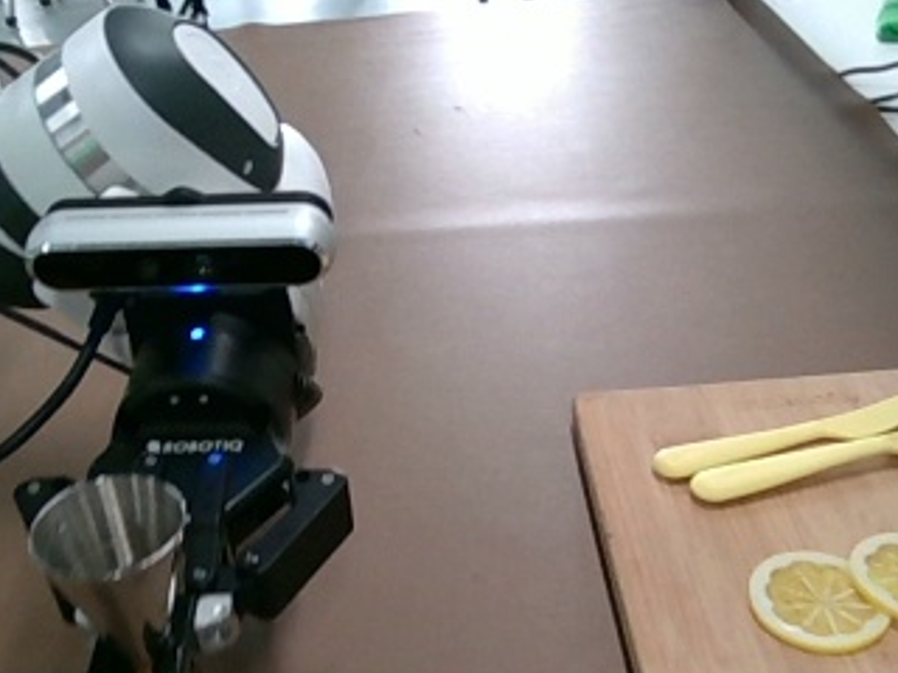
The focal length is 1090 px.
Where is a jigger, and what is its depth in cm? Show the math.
Pixel: (105, 539)
Opposite edges: (78, 612), (186, 510)
Apparent size = √((186 - 78)² + (612 - 510)²) = 149 px
True size ≈ 4.2 cm
Depth = focal length · true size / apparent size = 1090 · 4.2 / 149 = 30.7 cm
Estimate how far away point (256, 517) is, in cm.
35.0
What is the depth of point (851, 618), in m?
0.443
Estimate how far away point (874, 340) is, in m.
0.669
